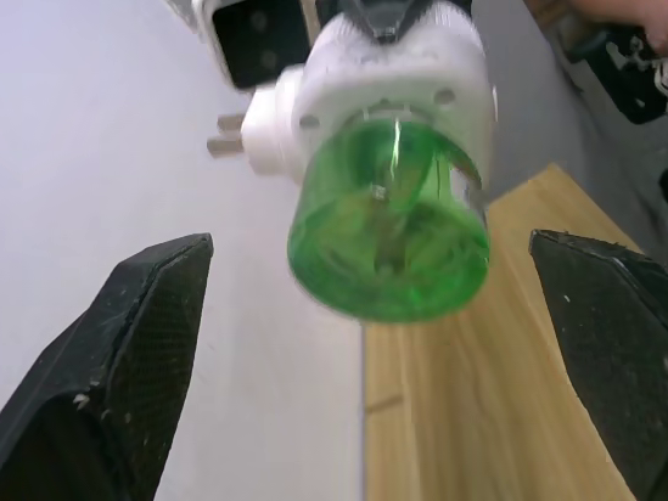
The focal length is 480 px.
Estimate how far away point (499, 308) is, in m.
0.457
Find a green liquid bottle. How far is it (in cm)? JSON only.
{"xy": [383, 187], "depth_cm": 10.1}
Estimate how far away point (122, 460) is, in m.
0.062
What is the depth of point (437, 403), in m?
0.423
